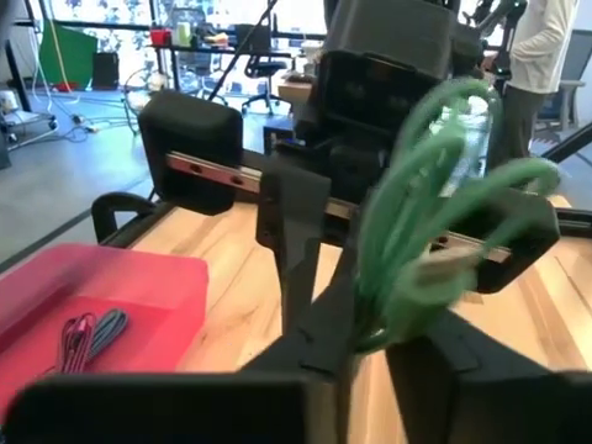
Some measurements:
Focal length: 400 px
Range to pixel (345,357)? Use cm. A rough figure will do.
7cm
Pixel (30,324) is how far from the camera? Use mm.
439mm
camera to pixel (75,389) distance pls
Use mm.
37mm
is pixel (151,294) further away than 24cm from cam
Yep
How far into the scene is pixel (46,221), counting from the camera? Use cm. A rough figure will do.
256cm
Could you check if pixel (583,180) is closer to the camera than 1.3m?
Nope
